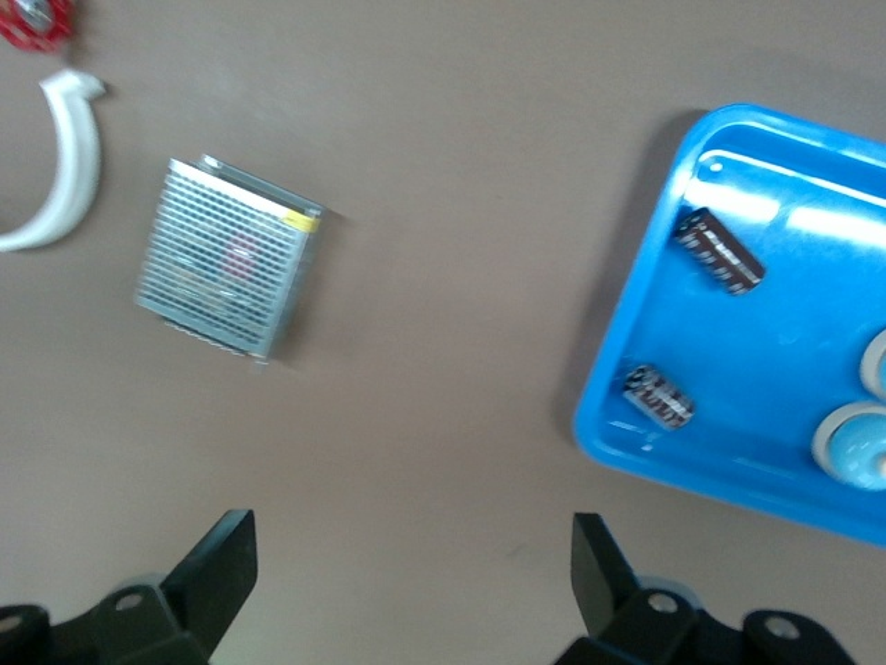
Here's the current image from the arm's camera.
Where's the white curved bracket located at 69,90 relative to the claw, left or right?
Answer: left
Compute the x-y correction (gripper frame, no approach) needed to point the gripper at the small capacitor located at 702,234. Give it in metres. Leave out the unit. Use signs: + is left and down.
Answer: (-0.180, -0.114)
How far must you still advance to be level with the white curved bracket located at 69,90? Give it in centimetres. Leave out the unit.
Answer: 22.3
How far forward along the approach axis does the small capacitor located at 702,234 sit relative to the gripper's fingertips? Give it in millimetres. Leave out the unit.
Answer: 203
